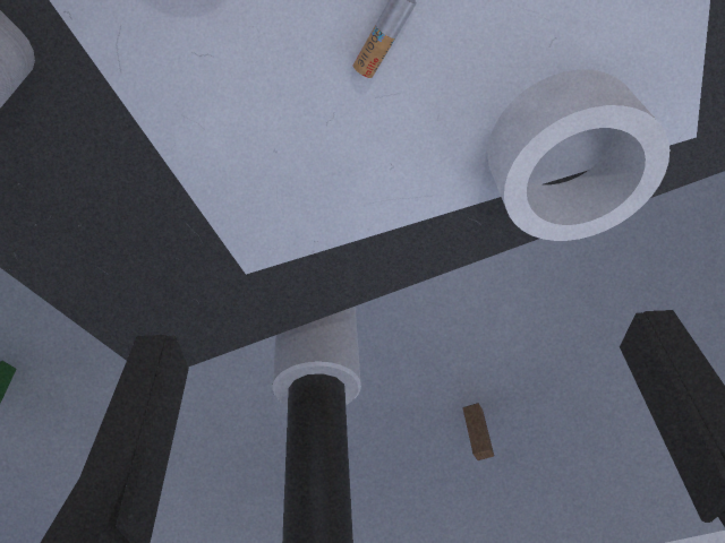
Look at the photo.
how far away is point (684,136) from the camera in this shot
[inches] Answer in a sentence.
The camera sees point (684,136) at a depth of 15.6 in.
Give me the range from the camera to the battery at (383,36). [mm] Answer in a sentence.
The battery at (383,36) appears at a camera distance of 319 mm.
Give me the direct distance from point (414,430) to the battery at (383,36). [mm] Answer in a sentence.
The Euclidean distance from point (414,430) to the battery at (383,36) measures 2405 mm.
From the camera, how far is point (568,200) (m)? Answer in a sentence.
In camera coordinates, point (568,200) has a depth of 0.404 m.
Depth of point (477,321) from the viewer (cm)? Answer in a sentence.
Point (477,321) appears at a camera distance of 202.3 cm.
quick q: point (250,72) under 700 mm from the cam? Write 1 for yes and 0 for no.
1
